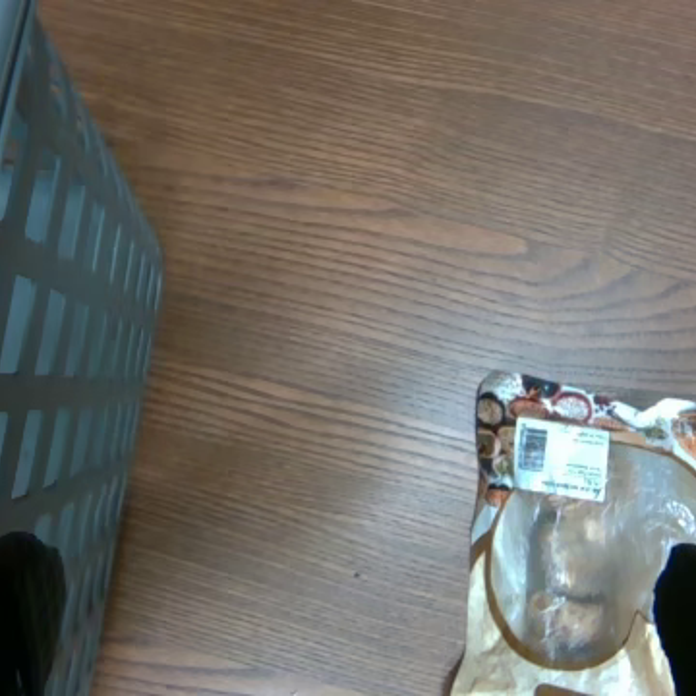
### Would you say the white barcode label located at (559, 451) is wider than 25 mm? (yes/no)
Yes.

